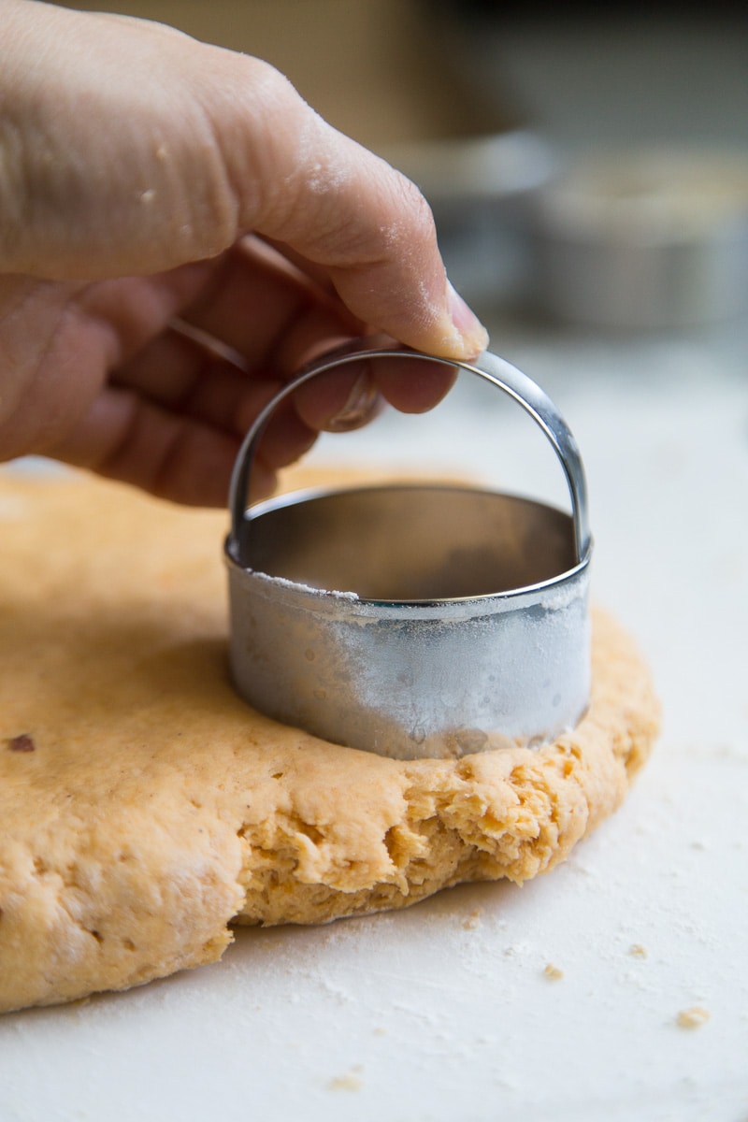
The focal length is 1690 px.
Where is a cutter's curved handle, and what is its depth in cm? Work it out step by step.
Pixel: (480, 369)
Edges: (251, 426), (568, 426)
Apparent size = 568 - 251 = 317 px
Real size ≈ 5.6 cm
Distance from the camera = focal length · real size / apparent size = 1690 · 5.6 / 317 = 29.9 cm
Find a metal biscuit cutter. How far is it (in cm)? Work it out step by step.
Pixel: (414, 600)
Edges: (232, 587), (585, 611)
Apparent size = √((585 - 232)² + (611 - 587)²) = 354 px
Real size ≈ 6.3 cm
Distance from the camera = focal length · real size / apparent size = 1690 · 6.3 / 354 = 30.1 cm
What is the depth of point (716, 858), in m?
0.306
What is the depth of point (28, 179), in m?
0.263
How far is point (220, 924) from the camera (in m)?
0.277
